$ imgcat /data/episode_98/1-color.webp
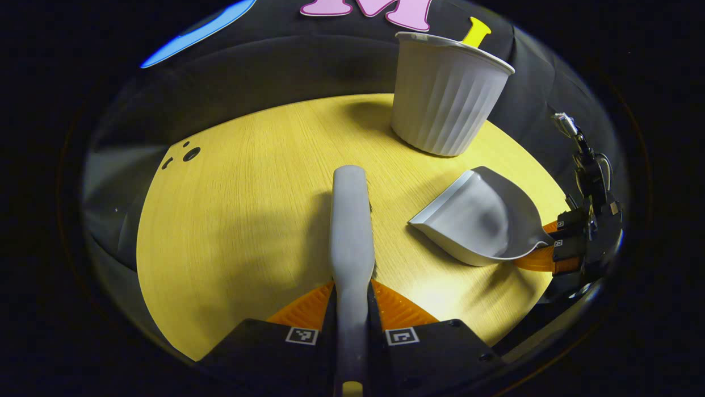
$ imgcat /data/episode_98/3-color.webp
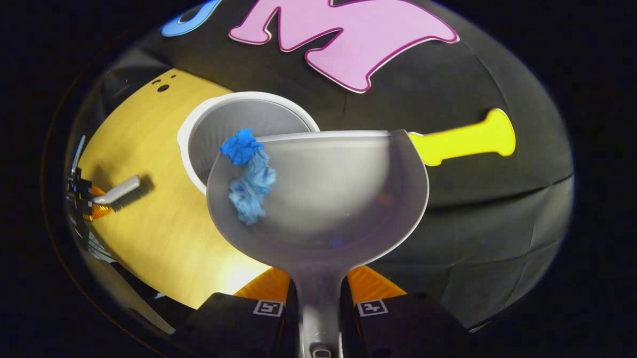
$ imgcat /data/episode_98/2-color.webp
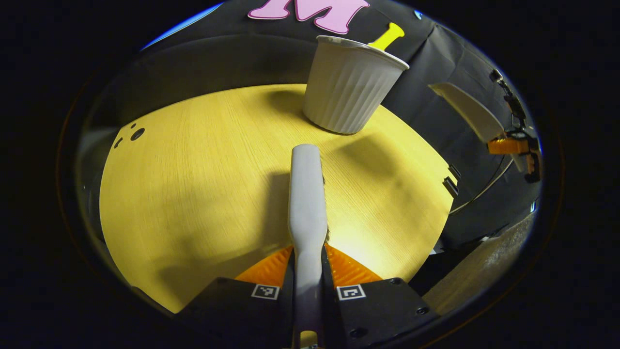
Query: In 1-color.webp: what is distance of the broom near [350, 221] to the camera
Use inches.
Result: 5.6 in
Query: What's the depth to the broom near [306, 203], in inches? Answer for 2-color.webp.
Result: 5.3 in
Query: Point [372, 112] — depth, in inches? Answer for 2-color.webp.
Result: 12.6 in
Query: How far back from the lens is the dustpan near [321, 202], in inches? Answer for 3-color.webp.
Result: 6.6 in
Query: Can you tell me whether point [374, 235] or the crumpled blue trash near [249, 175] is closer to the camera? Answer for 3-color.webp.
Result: point [374, 235]
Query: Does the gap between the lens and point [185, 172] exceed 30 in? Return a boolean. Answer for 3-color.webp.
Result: false
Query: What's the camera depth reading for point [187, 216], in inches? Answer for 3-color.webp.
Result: 13.9 in
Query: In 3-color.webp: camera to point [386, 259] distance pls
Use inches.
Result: 27.3 in
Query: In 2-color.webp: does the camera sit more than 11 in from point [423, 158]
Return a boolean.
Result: true
